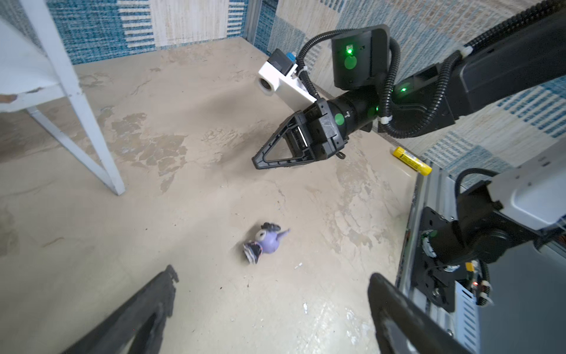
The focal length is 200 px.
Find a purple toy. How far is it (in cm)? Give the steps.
Location: (266, 244)
Edges: (248, 259), (279, 226)
Span in pixels = sqrt((279 - 248)^2 + (259 - 226)^2) = 45 px
Physical span: about 6.0 cm
Depth = focal length * physical span / span in pixels = 200 * 6.0 / 45 = 26.7 cm
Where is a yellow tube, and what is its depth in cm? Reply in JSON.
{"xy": [401, 154], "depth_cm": 53.9}
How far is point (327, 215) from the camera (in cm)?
36.6
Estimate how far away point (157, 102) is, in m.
0.407
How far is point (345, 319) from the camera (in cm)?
27.2
